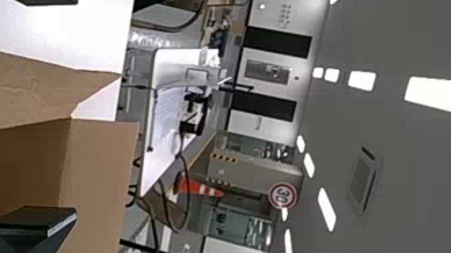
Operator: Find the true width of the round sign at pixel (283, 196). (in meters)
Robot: 0.45
